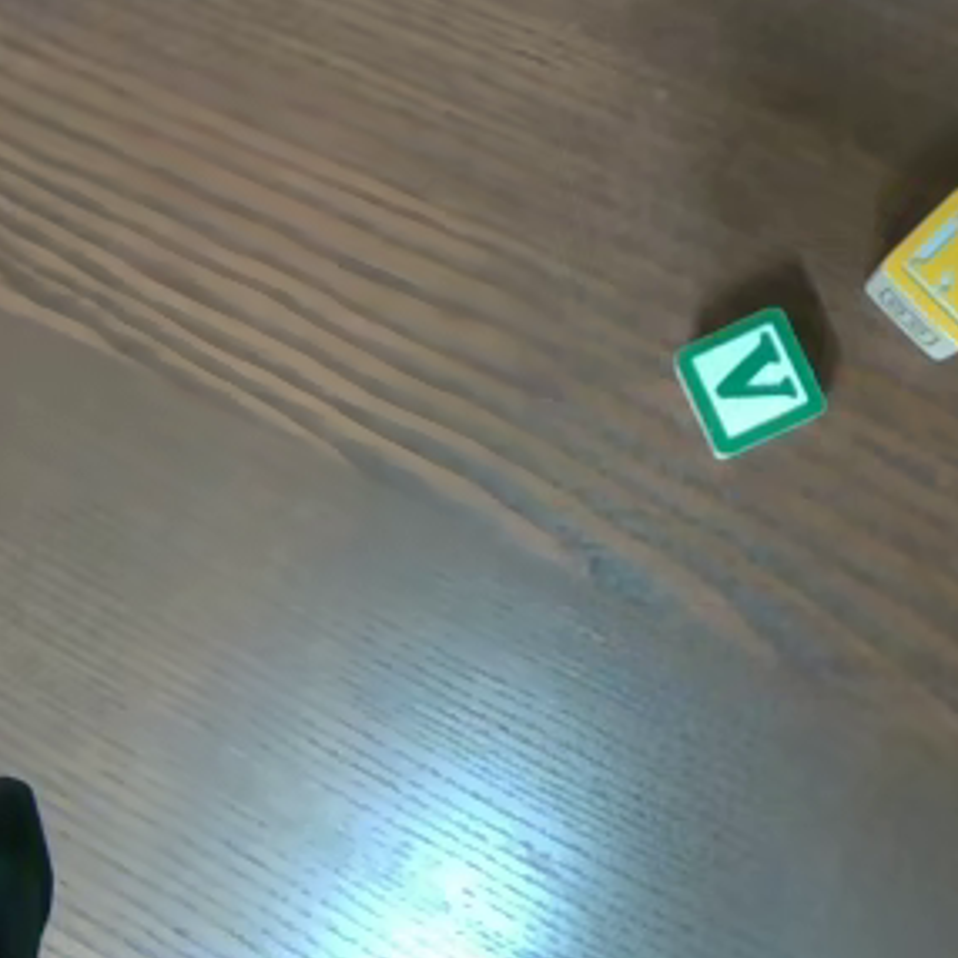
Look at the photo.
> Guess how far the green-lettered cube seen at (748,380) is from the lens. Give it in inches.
It's roughly 11.0 in from the lens.
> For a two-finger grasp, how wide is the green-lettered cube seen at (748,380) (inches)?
About 1.2 in.
